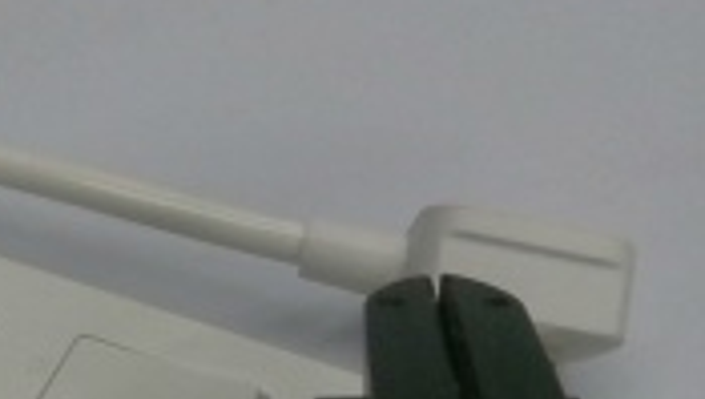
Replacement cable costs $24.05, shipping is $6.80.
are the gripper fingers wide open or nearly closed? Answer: nearly closed
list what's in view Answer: A white cable with a blocky white connector, two dark gripper fingers, and part of a flat white object on a pale surface.
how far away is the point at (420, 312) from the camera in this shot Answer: Approx. 9.5 cm.
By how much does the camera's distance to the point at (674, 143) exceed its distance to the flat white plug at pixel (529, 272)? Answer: Approx. 7.9 cm.
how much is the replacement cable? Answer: The replacement cable costs $24.05.
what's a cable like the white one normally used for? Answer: carrying power or data
